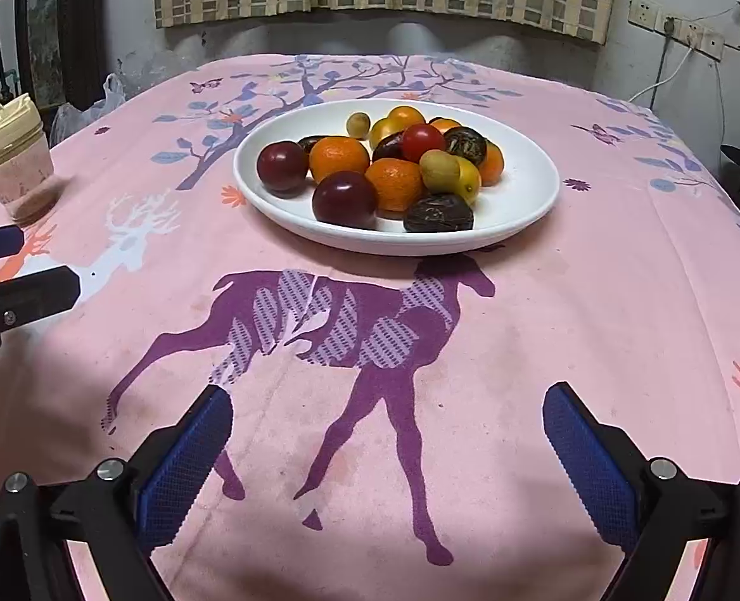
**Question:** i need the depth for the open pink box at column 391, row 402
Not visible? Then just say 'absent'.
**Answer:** absent

**Question:** Does the camera see the white oval plate at column 532, row 189 from a shorter distance than point column 499, row 67? Not visible? Then just say 'absent'.
**Answer:** Yes.

**Question:** what depth is point column 494, row 596 at
**Answer:** 0.11 meters from the camera.

**Question:** How much distance separates the camera from the dark wrinkled date at column 438, row 214? Not visible? Then just say 'absent'.
**Answer:** Close to 0.22 meters.

